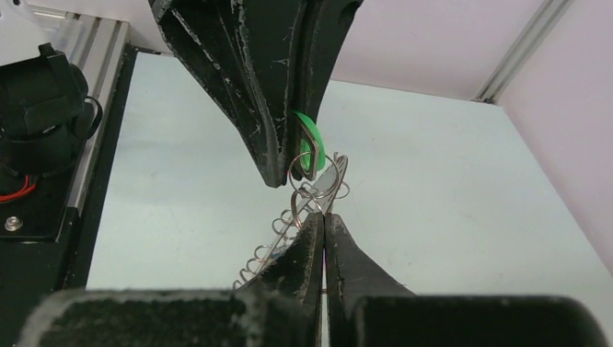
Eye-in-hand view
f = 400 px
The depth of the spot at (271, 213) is 49.1 centimeters.
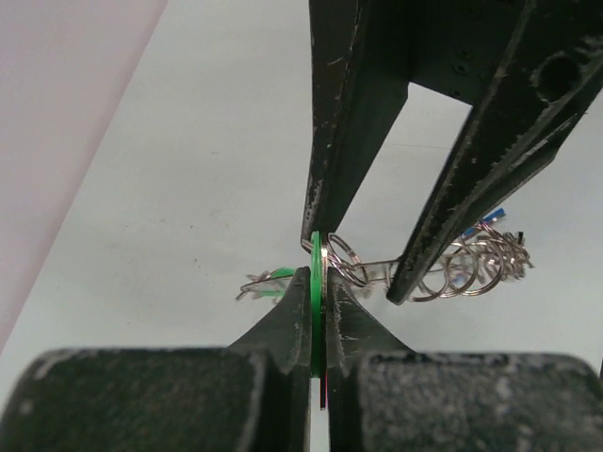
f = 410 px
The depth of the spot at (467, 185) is 10.1 centimeters.
